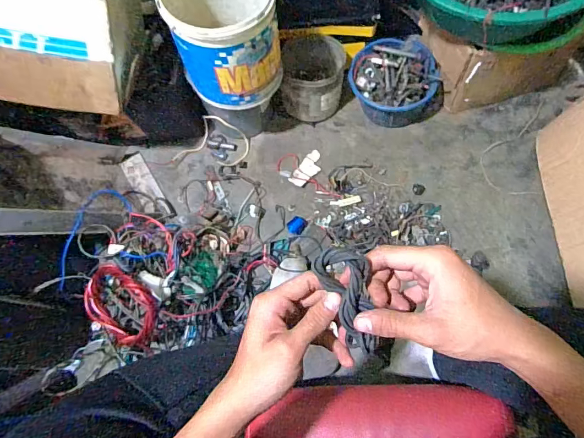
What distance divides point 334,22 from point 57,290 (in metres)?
0.748

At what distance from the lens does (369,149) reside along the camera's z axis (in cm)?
87.5

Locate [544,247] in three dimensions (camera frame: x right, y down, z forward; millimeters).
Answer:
(505, 58, 737)

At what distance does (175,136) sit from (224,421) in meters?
0.742

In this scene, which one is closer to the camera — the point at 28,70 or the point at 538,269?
the point at 28,70

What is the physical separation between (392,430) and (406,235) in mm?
385

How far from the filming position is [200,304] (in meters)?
0.742

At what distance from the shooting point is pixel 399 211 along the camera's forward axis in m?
0.805

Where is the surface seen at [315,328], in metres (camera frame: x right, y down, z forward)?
(0.019, 0.087, 0.308)

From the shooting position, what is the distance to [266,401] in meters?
0.303

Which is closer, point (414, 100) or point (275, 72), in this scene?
point (275, 72)

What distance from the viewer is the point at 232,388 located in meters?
0.308

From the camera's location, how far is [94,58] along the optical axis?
0.639 metres

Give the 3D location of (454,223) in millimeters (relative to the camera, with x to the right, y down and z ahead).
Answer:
(344, 9, 793)

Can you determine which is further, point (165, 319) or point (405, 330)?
point (165, 319)

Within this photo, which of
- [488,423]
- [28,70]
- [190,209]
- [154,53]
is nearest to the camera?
[488,423]

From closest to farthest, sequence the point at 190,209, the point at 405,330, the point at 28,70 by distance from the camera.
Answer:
the point at 405,330, the point at 28,70, the point at 190,209

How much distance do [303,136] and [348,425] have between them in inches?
24.56

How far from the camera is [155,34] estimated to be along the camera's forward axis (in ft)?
2.638

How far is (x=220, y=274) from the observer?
2.547ft

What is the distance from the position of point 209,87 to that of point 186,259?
31.5cm

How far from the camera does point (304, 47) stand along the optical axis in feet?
2.797

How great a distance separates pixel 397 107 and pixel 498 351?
66.5cm
